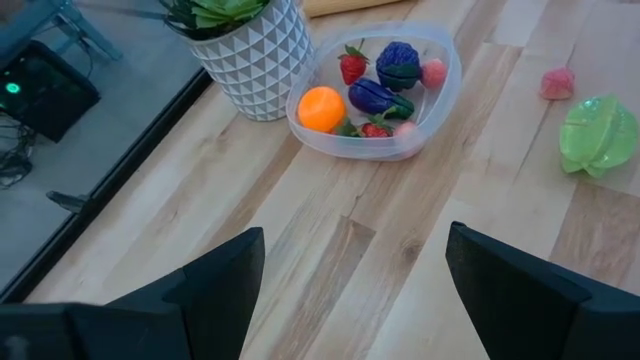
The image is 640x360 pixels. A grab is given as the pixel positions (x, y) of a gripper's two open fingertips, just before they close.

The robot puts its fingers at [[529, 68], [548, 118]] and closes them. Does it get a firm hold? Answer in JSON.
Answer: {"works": false, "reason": "slips"}

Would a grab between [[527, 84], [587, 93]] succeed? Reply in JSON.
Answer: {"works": true}

